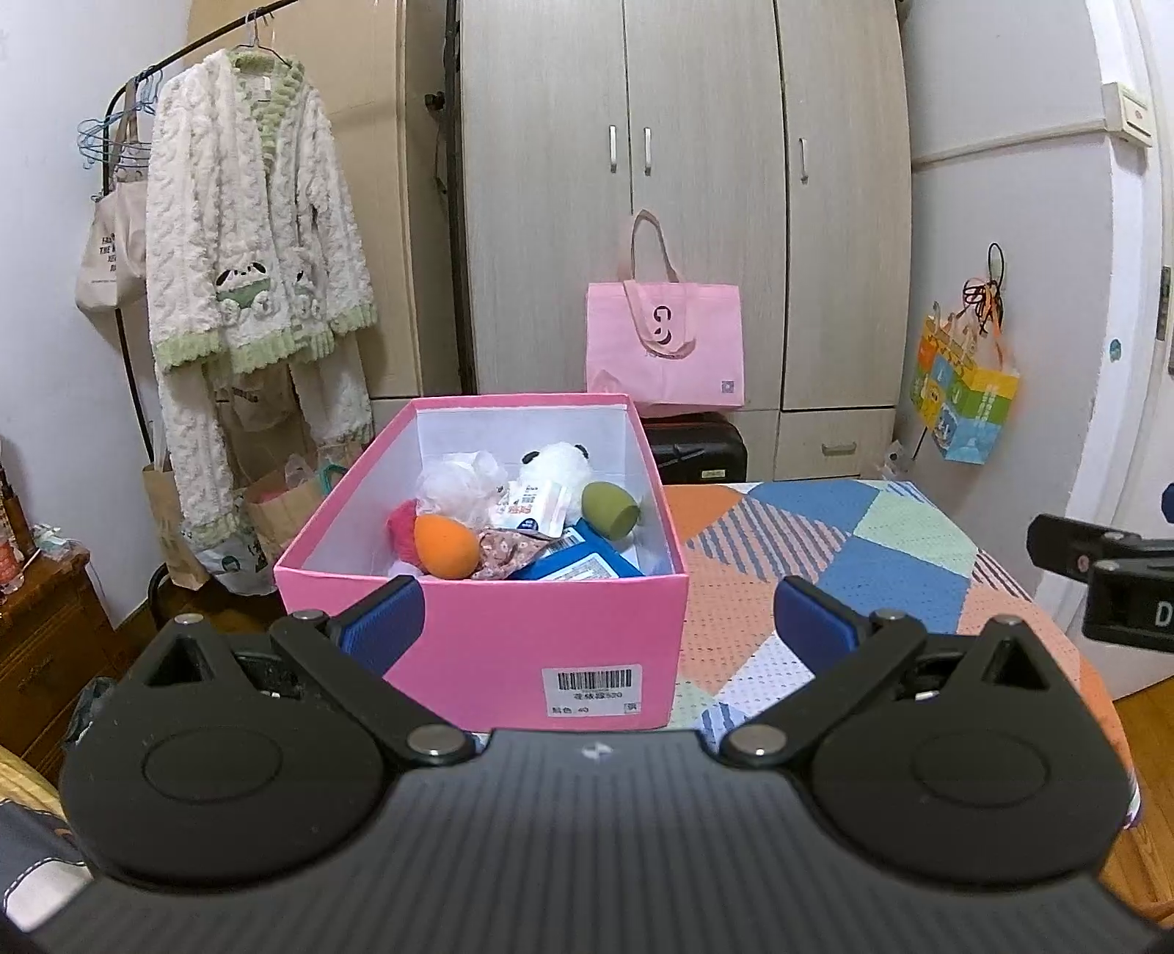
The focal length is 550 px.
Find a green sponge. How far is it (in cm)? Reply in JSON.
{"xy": [611, 508], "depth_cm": 41.7}
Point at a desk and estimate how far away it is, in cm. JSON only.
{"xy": [866, 558], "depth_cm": 42.8}
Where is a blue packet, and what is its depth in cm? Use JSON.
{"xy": [584, 562], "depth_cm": 39.2}
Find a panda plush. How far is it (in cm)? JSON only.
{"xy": [560, 463], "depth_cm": 45.5}
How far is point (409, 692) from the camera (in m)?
0.26
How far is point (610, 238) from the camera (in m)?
1.09
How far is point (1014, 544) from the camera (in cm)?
79.6
